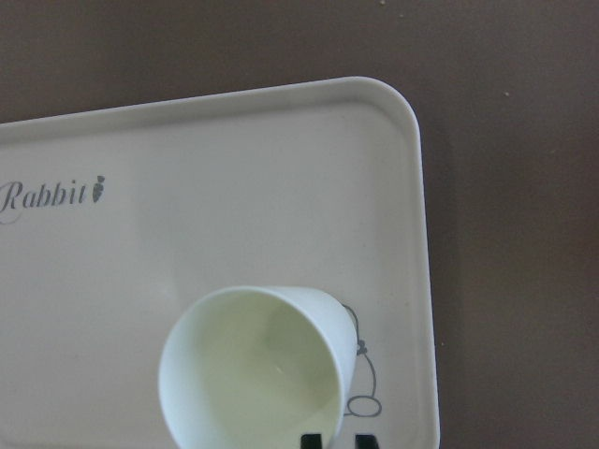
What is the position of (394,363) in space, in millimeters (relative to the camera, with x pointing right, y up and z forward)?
(51, -76, 235)

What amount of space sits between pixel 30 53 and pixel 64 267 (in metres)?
0.14

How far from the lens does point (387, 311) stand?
0.773ft

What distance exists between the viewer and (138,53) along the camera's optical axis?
268 millimetres

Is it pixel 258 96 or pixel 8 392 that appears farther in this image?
pixel 8 392

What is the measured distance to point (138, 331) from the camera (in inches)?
10.51

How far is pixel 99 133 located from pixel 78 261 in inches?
3.25

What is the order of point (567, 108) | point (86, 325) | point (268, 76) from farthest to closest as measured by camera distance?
point (86, 325) → point (268, 76) → point (567, 108)

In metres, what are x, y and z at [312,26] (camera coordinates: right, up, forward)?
(0.006, 0.111, 0.245)

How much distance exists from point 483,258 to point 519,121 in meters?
0.07

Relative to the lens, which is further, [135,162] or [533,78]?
[135,162]

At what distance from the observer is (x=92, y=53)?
0.27 metres

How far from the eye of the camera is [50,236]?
280 millimetres

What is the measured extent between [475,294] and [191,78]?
0.20m

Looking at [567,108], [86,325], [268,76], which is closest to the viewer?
[567,108]

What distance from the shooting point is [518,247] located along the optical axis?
0.735 feet

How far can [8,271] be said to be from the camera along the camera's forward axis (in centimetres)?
28.6

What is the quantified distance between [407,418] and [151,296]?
0.16 m

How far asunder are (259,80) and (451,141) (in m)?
0.11

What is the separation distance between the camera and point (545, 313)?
0.727 ft

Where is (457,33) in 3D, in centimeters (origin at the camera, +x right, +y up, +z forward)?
(8.3, 10.1, 22.9)

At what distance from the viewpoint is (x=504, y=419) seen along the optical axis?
226 mm

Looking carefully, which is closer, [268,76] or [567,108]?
[567,108]
